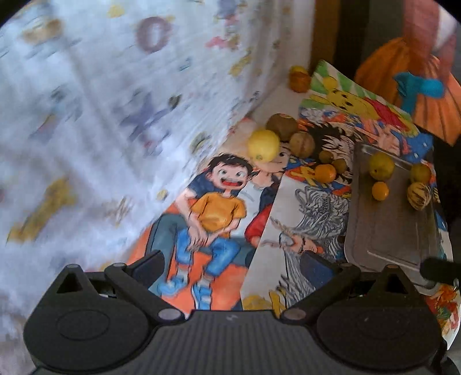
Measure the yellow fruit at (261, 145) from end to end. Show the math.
Actual size ≈ 5.3 cm
Edges: (247, 145), (279, 145)
Size in pixels = 279 − 247 = 32 px
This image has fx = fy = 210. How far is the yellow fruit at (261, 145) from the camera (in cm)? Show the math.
Distance from the camera = focal length × actual size ÷ size in pixels = 210 × 5.3 ÷ 32 = 34.8 cm
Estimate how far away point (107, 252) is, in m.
0.196
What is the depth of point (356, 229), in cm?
28.1
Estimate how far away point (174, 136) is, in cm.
21.4
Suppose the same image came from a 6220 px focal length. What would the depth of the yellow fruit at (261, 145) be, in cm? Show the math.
Distance from the camera = focal length × actual size ÷ size in pixels = 6220 × 5.3 ÷ 32 = 1030.2 cm
